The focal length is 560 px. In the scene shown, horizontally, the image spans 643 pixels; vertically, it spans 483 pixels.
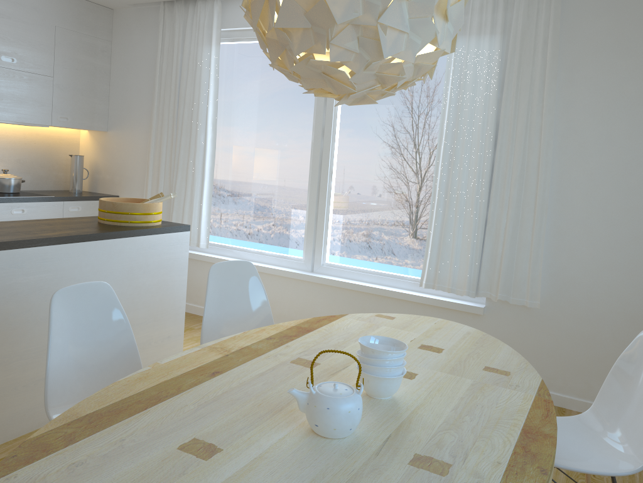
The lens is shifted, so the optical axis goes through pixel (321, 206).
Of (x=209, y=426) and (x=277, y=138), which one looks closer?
(x=209, y=426)

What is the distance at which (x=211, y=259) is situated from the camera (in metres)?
4.74

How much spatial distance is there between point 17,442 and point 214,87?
3.01 metres

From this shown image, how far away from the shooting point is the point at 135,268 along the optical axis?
10.5 ft

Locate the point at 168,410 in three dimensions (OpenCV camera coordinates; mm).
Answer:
(-405, 540, 1474)

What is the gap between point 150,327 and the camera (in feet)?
11.0

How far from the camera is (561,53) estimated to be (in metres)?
3.45

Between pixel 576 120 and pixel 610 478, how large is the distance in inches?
78.3

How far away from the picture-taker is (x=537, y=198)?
11.3 ft

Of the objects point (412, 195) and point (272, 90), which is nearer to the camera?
point (412, 195)

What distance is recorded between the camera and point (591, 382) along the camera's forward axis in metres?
3.42

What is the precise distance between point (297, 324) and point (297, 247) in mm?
2171

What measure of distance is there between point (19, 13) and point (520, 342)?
4533 mm

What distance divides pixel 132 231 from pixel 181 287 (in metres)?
0.58

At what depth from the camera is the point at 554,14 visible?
11.1ft

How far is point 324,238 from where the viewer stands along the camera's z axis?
4.36 meters

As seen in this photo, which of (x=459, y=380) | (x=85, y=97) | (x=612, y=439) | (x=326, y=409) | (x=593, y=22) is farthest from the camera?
(x=85, y=97)

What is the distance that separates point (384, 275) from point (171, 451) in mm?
2972

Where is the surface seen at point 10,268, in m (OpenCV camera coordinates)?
(-1.41, 0.28, 2.53)

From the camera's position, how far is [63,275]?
277cm

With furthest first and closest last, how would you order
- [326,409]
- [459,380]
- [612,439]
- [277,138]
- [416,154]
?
[277,138], [416,154], [612,439], [459,380], [326,409]

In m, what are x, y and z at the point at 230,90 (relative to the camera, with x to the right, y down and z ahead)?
(-0.78, -0.99, 4.77)

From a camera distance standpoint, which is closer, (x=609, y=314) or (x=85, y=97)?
(x=609, y=314)
